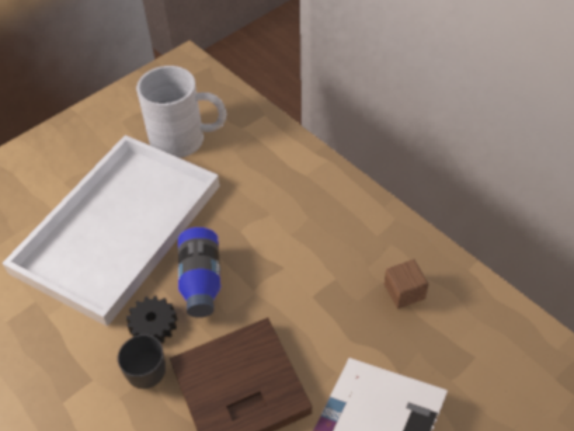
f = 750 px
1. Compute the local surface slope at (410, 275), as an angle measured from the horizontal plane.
0 deg.
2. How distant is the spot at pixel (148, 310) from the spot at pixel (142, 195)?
7.1in.
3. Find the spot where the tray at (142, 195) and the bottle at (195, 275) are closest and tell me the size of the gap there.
0.6in.
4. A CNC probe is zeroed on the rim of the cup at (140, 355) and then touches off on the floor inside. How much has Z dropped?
1.3in.
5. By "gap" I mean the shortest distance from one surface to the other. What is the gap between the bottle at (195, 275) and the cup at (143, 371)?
1.9in.
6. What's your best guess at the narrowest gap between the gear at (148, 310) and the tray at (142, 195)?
0.7in.
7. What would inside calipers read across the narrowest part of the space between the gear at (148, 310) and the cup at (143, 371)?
0.2in.
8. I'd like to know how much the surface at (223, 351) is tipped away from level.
0 deg.
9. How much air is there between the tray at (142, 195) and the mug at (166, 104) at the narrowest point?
0.3in.
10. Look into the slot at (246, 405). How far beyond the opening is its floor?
0.3in.
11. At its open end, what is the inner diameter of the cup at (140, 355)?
1.8in.
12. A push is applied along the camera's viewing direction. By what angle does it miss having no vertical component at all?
53 deg.
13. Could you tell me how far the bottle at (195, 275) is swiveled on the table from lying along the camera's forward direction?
4 deg.
